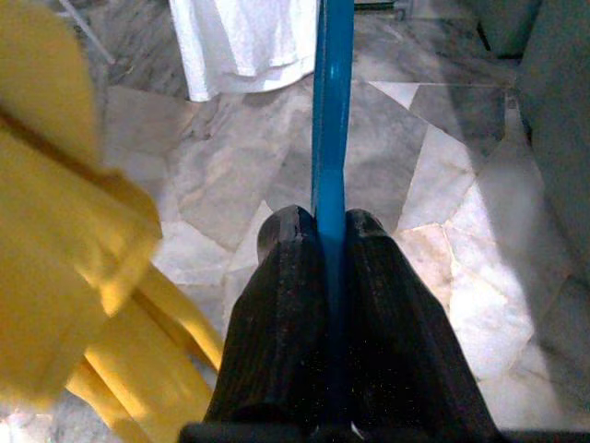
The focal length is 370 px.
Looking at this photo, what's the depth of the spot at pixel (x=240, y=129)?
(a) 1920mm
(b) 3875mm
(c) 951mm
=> c
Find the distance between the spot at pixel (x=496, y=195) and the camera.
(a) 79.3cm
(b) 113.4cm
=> a
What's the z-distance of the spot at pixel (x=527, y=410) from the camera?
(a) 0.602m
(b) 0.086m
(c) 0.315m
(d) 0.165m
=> a
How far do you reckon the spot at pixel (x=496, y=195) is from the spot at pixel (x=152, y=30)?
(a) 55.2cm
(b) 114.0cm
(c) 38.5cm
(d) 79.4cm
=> b
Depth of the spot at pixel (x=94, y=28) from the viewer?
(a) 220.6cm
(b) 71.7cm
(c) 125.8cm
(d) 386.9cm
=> c
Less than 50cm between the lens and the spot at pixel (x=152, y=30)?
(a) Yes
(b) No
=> b
